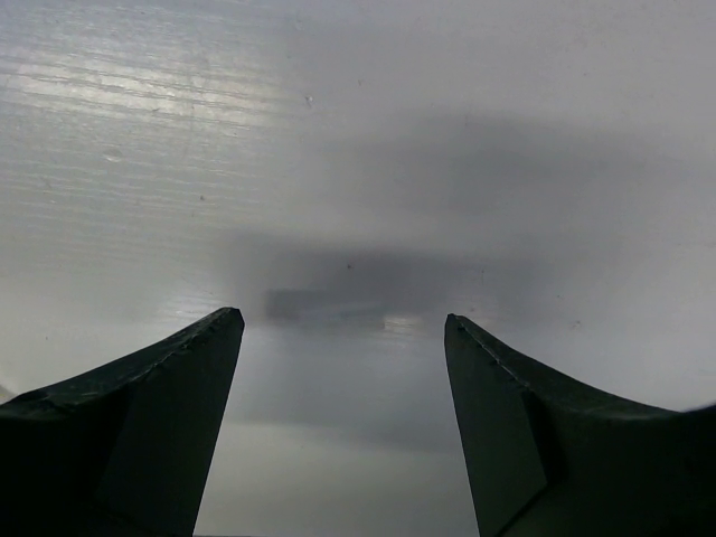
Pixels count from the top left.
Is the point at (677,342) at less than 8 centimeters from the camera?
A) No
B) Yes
A)
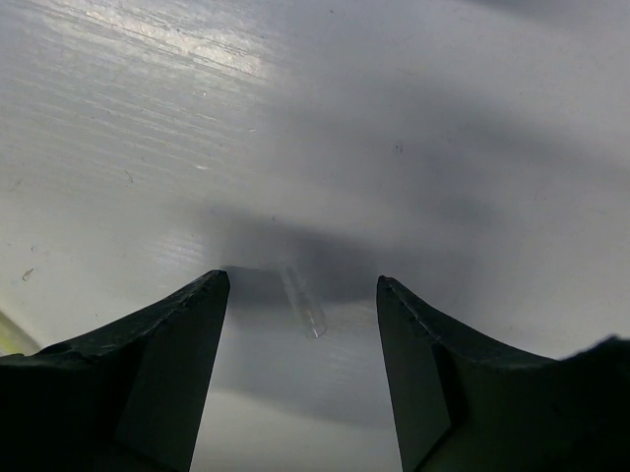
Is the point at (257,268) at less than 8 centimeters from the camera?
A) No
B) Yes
A)
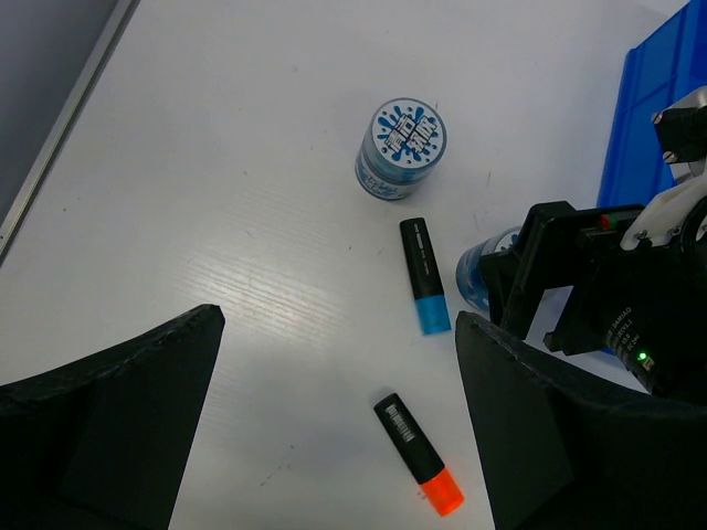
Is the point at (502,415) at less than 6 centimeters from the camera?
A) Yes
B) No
B)
